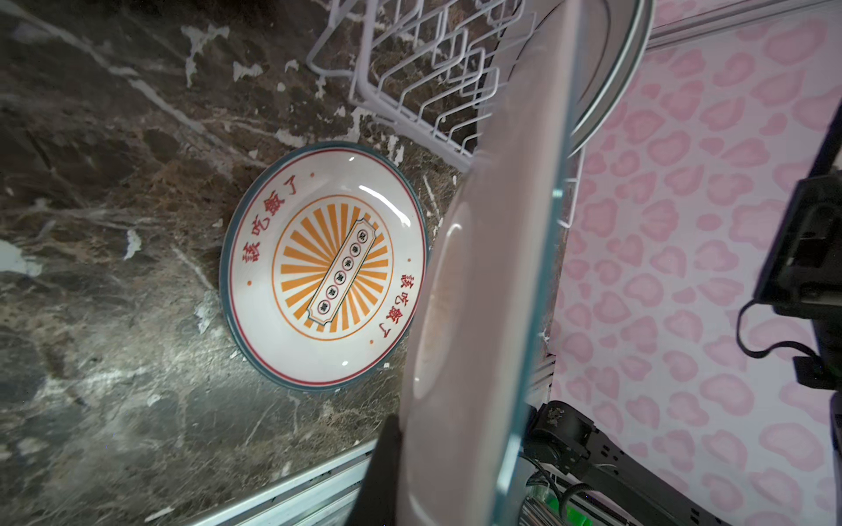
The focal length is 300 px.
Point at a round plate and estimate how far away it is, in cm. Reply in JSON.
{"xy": [322, 265], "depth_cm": 25.2}
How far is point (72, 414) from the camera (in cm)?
16.6
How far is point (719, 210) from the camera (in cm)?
60.4
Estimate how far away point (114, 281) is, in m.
0.17
